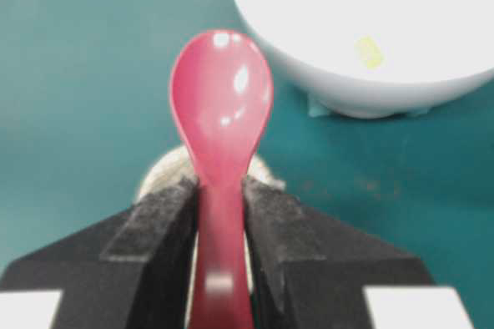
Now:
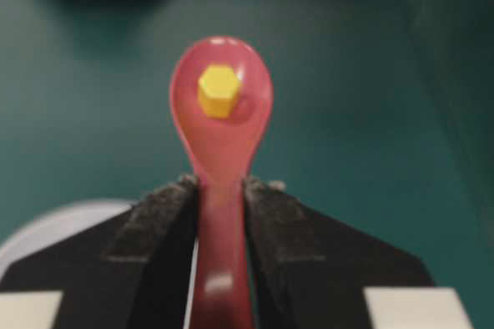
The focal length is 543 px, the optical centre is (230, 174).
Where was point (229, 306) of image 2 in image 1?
moved
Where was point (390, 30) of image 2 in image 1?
out of view
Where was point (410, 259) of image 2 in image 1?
on the gripper
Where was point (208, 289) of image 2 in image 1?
moved
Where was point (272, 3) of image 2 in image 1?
out of view
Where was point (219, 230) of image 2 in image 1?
moved
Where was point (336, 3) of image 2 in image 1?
out of view
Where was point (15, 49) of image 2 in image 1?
out of view
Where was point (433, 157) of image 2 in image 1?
out of view
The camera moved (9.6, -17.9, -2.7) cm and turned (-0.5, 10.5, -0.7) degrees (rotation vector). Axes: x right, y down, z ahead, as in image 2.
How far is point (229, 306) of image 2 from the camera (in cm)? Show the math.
Match in image 1: it moved, so can't triangulate
Depth by eye: about 12.3 cm
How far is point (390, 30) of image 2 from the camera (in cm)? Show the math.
Match in image 1: out of view, so can't triangulate
Depth by eye: about 58.1 cm
